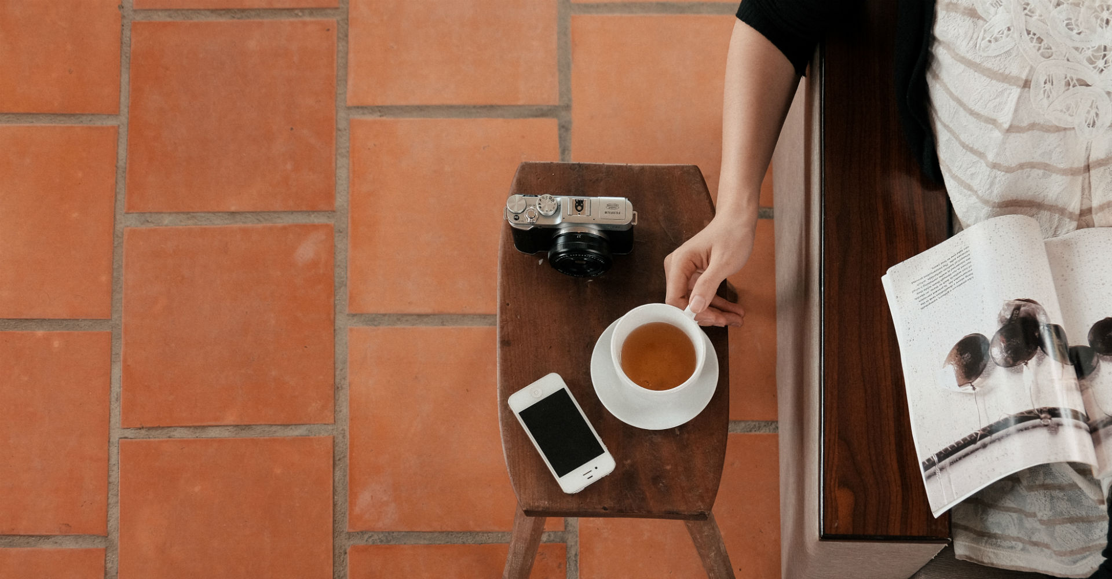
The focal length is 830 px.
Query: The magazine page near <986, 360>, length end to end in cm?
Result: 22.2 cm
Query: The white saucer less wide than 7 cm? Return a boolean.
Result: false
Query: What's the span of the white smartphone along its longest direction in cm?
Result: 11.7 cm
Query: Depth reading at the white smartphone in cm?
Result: 83.0 cm
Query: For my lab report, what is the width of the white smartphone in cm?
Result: 5.9 cm
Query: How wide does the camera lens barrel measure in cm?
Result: 6.3 cm
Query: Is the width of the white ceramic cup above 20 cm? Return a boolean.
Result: false
